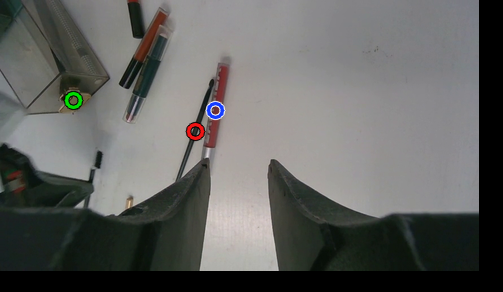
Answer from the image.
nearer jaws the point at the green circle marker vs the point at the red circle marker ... the point at the red circle marker
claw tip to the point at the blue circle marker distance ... 13 centimeters
